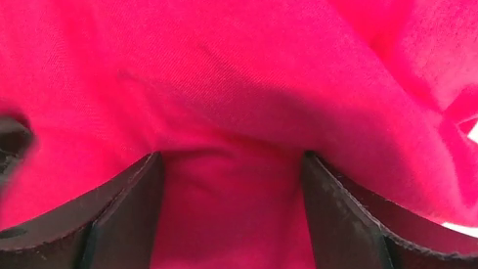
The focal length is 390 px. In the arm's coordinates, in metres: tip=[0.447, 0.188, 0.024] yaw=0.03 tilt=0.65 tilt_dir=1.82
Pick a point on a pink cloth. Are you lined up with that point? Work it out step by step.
Pink cloth: pixel (228, 23)
Spot straight below the gripper: (231, 163)
Gap right in the image: about 0.004 m
Gap up in the image: about 0.053 m
Image right, in the arm's axes = (cos(yaw), sin(yaw)) = (cos(0.03), sin(0.03)) = (1.000, 0.030)
Image up, in the arm's axes = (-sin(yaw), cos(yaw)) = (-0.030, 1.000)
Move = gap right * image right + gap up * image up = 0.004 * (1.000, 0.030) + 0.053 * (-0.030, 1.000) = (0.002, 0.053) m
Target = tip + move = (0.447, 0.188) + (0.002, 0.053) = (0.449, 0.241) m
Length of the move = sqrt(0.002^2 + 0.053^2) = 0.053 m
Lined up (within 0.02 m)? 0.053 >= 0.02, so no
